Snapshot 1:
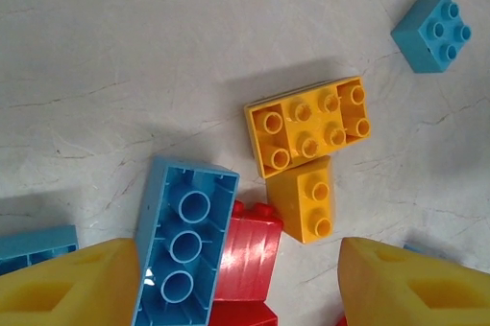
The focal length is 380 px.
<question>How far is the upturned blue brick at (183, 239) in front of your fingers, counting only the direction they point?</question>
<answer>The upturned blue brick at (183, 239) is 0.046 meters ahead.</answer>
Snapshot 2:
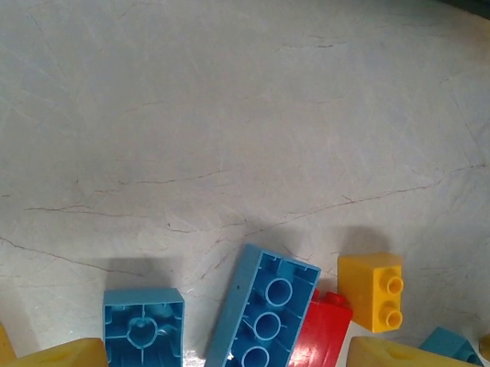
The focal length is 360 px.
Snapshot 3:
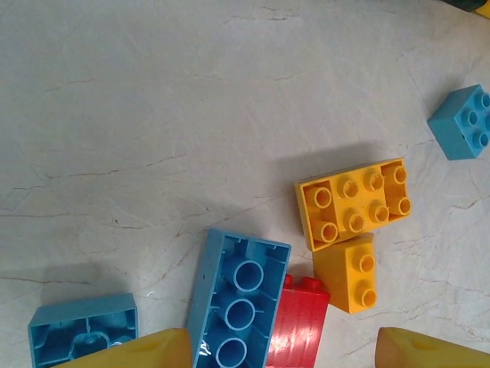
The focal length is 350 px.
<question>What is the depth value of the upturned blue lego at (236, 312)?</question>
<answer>It's roughly 0.146 meters from the lens.</answer>
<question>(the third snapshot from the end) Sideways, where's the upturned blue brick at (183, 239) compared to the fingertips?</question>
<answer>0.021 meters left, more or less.</answer>
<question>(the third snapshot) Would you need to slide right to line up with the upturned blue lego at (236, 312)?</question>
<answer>No.</answer>
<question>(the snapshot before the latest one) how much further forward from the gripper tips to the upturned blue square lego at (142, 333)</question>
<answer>0.050 meters forward.</answer>
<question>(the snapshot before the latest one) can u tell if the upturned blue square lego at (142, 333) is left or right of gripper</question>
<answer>Left.</answer>
